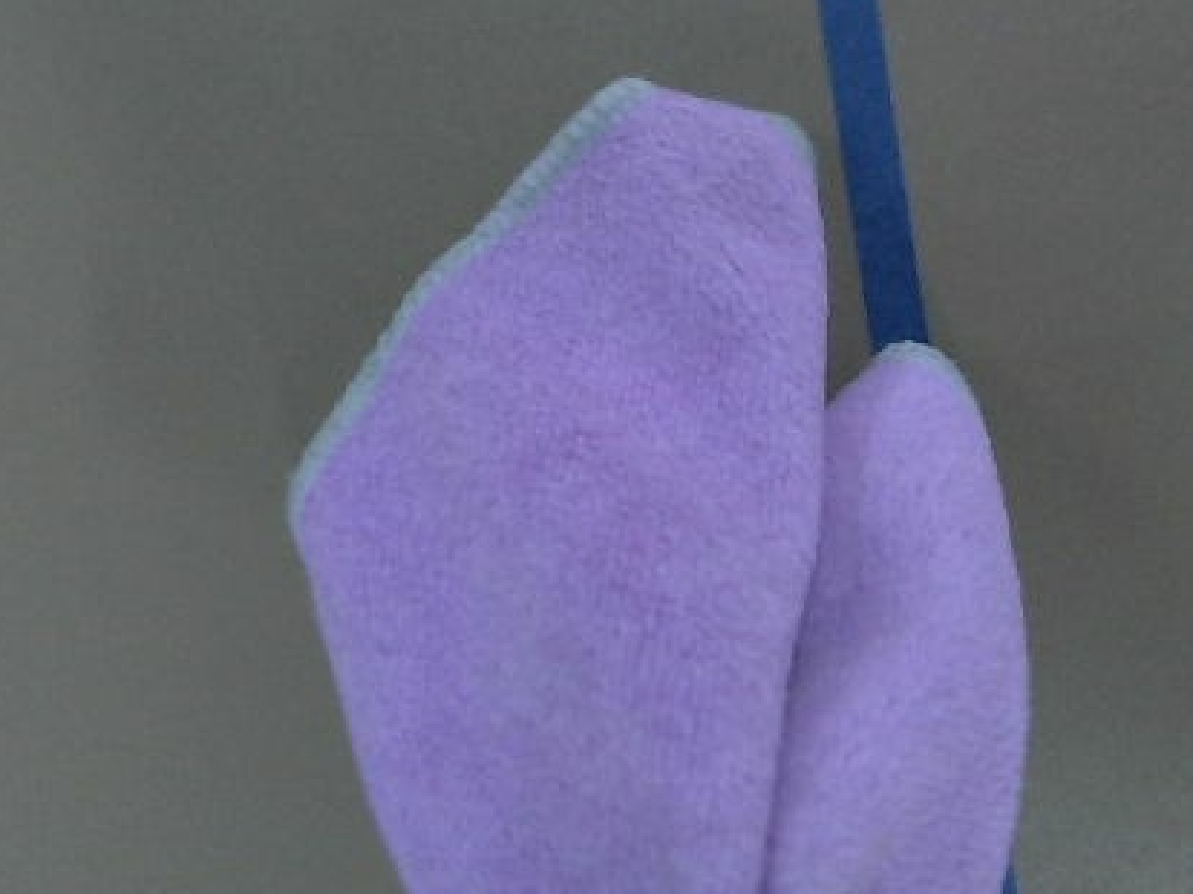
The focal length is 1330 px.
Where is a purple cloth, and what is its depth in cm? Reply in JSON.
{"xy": [675, 635], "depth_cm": 18.2}
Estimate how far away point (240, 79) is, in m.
0.24
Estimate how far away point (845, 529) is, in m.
0.20
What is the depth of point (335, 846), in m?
0.26
